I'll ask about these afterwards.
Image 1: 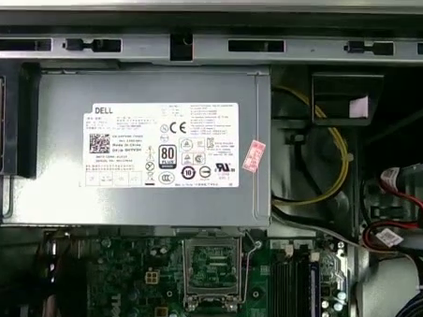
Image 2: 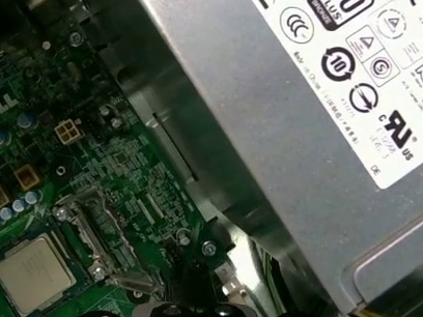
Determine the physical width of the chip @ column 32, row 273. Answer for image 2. 33 mm or so.
